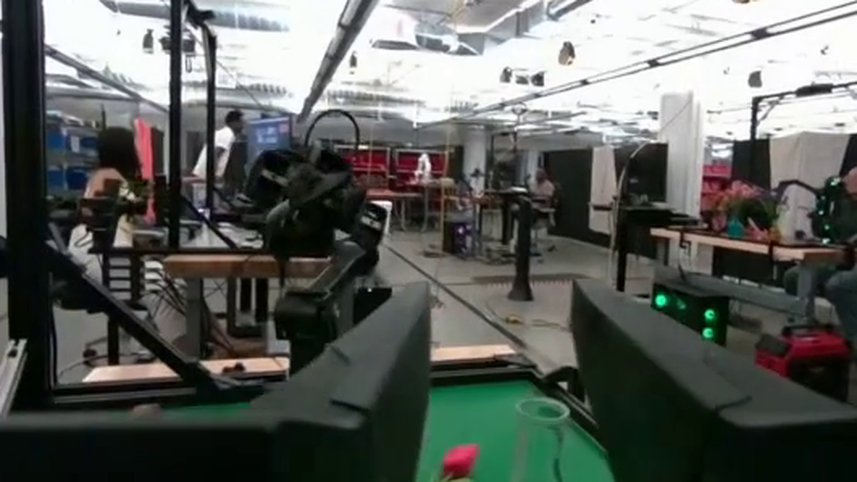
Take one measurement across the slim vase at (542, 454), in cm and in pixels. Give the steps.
Real span ≈ 4.0 cm
Edges: (513, 454), (560, 455)
Apparent span = √((560 - 513)² + (455 - 454)²) = 47 px
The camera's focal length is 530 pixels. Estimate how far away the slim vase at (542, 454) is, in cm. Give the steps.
Depth = focal length · real span / apparent span = 530 · 4.0 / 47 = 45.1 cm
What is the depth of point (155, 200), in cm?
223.3
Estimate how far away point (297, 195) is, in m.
0.630
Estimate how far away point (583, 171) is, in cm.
591.2
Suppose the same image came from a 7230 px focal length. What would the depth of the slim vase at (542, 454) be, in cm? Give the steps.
Depth = focal length · real span / apparent span = 7230 · 4.0 / 47 = 615.3 cm
